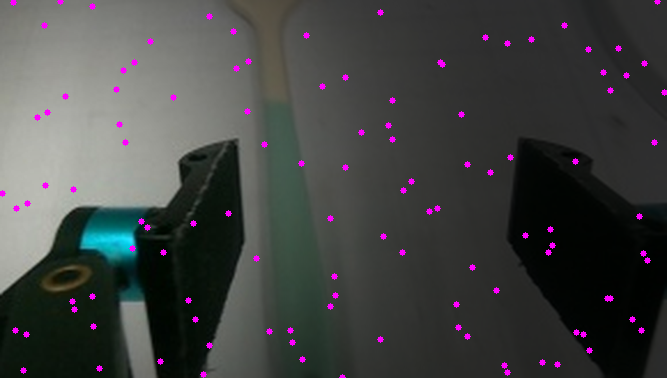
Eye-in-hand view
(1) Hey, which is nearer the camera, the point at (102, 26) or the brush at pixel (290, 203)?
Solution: brush at pixel (290, 203)
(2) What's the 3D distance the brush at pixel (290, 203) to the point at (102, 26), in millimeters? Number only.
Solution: 115
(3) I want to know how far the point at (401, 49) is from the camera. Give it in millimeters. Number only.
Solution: 202
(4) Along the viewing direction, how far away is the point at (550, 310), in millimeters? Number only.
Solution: 159
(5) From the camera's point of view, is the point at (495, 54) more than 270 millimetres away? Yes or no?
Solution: No
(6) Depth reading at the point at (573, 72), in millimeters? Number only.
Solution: 199
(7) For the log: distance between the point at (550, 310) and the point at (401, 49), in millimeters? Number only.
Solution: 111
